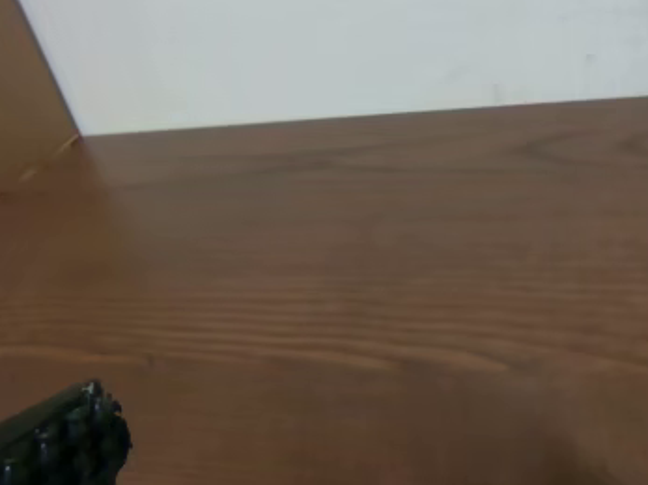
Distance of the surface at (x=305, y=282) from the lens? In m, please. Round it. 0.40 m
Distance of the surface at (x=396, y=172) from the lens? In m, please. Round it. 0.51 m
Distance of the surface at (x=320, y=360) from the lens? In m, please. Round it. 0.34 m
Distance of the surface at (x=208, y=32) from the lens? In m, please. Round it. 0.62 m
